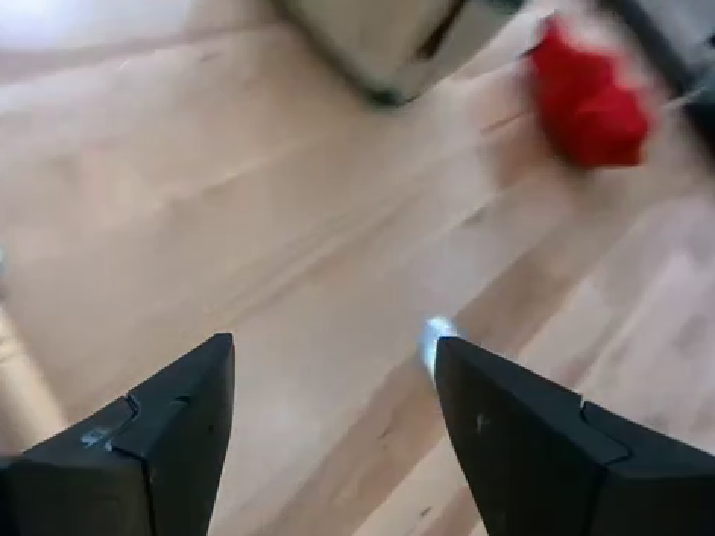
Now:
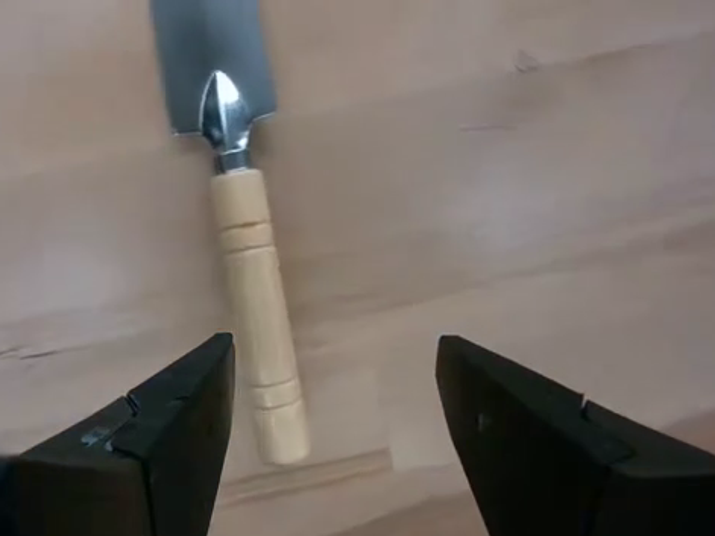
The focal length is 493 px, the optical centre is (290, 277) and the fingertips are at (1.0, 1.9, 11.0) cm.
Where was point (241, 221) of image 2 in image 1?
out of view
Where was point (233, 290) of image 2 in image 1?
[0, 404]
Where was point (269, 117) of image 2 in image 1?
out of view
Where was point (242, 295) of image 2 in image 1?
[8, 399]
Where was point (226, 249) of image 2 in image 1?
out of view
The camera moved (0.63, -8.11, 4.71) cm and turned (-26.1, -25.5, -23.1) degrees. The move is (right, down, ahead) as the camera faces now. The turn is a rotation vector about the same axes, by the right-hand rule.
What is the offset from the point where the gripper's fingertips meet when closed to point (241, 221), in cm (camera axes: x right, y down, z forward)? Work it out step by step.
Match in image 1: out of view, so can't triangulate
Estimated depth ≈ 16.9 cm
Right of the camera = (x − centre x) × depth / focal length = (241 − 290) × 16.9 / 493 = -1.7 cm
Down from the camera = (y − centre y) × depth / focal length = (221 − 277) × 16.9 / 493 = -1.9 cm
From the fingertips = (right, down, depth) − fingertips = (-1.7, -1.9, 16.9) − (1.0, 1.9, 11.0) = (-2.7, -3.8, 5.9) cm
If I closed now, would that point be between the fingertips? no
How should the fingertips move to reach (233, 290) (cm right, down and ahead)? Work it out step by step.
Match in image 1: (0, 404)
Lens distortion: small
Corrected for the turn = (0, 404) rotated by (26.1, 25.5, 23.1) degrees = (261, 106)
Disparity in y = 106 − 290 = -184 px
Pixels from centre = 106 − 277 = -171 px
Depth = (focal length × move down − pixels from centre × move ahead) / disparity = (493 × (-8.11) − (-171) × 4.71) / (-184) = (-3998.23 − (-805.41)) / (-184) = -3192.82 / (-184) = 17.4 cm
Right of the camera = (x − centre x) × depth / focal length = (233 − 290) × 17.4 / 493 = -2.0 cm
Down from the camera = (y − centre y) × depth / focal length = (290 − 277) × 17.4 / 493 = 0.5 cm
From the fingertips = (right, down, depth) − fingertips = (-2.0, 0.5, 17.4) − (1.0, 1.9, 11.0) = (-3.0, -1.4, 6.4) cm
If I closed now, would that point be between the fingertips? no
